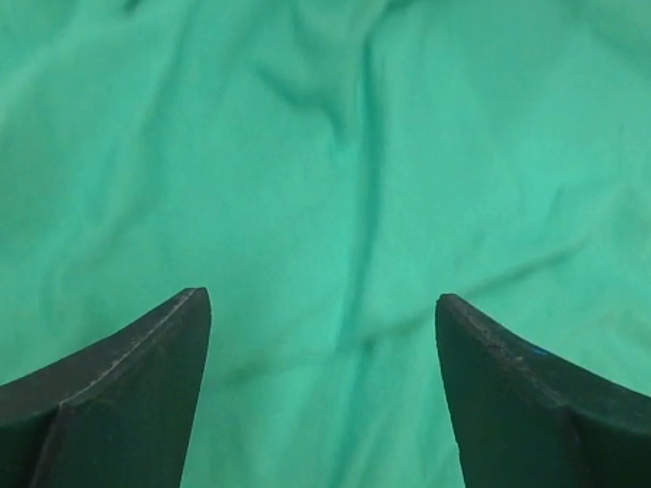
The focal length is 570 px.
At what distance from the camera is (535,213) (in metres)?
0.262

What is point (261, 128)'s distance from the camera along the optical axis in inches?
9.31

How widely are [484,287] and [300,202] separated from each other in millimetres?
91

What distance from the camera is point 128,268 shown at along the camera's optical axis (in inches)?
8.48

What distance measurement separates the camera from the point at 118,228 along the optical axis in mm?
216

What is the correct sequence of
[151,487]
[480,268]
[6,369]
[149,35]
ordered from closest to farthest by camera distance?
1. [151,487]
2. [6,369]
3. [149,35]
4. [480,268]

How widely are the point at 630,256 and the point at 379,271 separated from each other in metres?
0.133

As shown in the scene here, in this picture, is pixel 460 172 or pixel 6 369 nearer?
pixel 6 369

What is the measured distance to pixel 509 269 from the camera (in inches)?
10.01

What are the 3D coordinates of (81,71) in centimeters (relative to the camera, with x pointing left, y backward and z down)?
(9.6, -21.9, -6.8)

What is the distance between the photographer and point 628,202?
277mm

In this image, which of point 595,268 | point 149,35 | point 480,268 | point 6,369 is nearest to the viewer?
point 6,369

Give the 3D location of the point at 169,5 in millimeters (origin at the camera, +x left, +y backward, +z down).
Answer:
(64, -228, -98)

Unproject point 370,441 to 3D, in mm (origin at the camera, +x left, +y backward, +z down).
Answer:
(-19, -237, 83)

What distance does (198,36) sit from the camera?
0.746ft

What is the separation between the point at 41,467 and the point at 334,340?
0.174m

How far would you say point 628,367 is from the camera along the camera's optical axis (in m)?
0.270

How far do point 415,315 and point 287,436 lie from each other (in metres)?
0.073

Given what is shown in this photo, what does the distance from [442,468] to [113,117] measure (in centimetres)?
19.7

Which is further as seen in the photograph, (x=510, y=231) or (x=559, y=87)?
(x=559, y=87)

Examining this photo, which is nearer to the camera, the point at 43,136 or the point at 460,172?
the point at 43,136

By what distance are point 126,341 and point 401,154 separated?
0.558ft

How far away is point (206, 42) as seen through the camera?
227 millimetres
